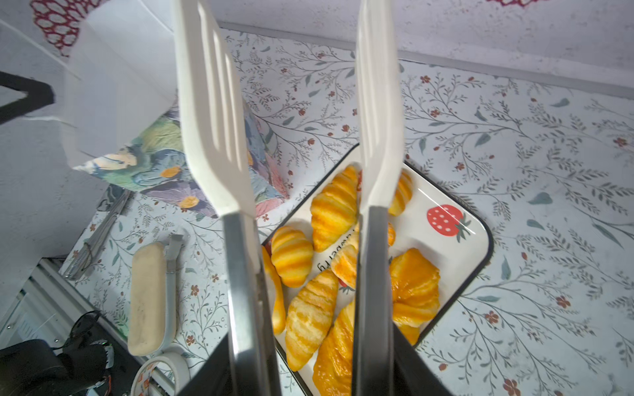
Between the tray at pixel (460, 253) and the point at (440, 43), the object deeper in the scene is the point at (440, 43).
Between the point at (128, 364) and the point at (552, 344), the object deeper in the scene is the point at (128, 364).
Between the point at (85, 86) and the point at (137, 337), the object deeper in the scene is the point at (137, 337).
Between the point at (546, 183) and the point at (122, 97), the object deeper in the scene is the point at (546, 183).
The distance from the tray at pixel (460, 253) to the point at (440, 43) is 40 centimeters.
